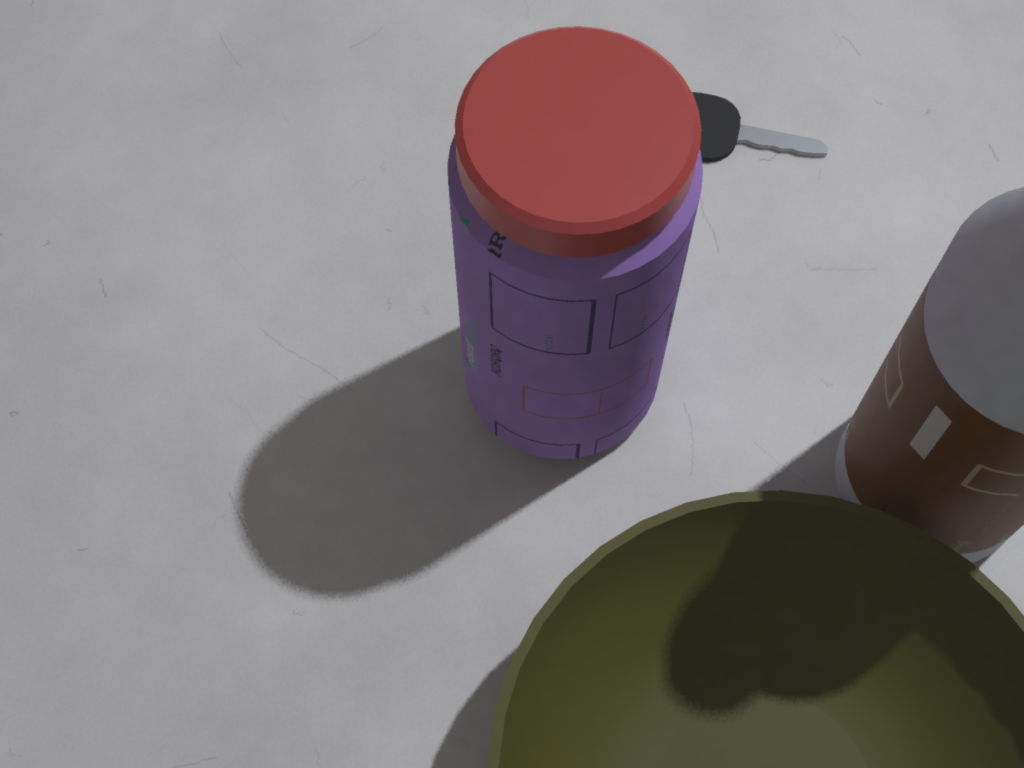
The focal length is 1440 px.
[INFO] point 279,426 depth value: 0.465 m
[INFO] distant one of point 469,70, the jar at 570,233: point 469,70
[INFO] distant one of point 703,718, the key at 732,132: the key at 732,132
